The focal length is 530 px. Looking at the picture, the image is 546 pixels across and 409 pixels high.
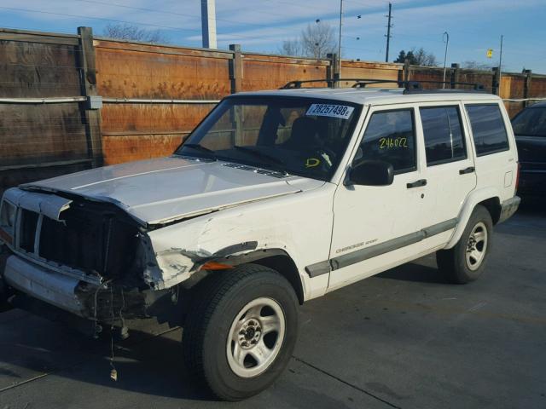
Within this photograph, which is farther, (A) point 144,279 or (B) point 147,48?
(B) point 147,48

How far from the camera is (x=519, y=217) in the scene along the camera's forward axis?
8695mm

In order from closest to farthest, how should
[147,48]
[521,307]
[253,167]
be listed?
[253,167], [521,307], [147,48]

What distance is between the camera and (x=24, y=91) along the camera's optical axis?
7.62m

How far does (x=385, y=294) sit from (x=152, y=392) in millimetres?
2641

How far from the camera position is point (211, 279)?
10.5 feet

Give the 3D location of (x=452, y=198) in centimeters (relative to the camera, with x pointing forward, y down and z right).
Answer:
(493, -6, 168)

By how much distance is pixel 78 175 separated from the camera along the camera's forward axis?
400 centimetres

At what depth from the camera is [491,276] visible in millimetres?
5855

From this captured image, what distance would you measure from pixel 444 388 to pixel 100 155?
22.2 ft

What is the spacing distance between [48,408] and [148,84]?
698cm

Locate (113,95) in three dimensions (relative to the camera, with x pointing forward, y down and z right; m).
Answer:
(8.77, -1.82, -2.66)

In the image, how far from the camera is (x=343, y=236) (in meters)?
3.87

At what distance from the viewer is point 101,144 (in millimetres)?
8594

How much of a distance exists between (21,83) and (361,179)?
5904mm

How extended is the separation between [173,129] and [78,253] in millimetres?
6725

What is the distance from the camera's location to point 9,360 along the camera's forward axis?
3.77 metres

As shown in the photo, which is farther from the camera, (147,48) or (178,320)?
(147,48)

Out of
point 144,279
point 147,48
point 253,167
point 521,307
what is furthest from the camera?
point 147,48

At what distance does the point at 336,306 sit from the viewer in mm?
4875

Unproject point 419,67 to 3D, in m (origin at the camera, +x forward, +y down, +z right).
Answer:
(15.11, -3.92, 4.19)

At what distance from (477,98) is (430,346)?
2.77 m

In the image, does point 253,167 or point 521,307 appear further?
point 521,307
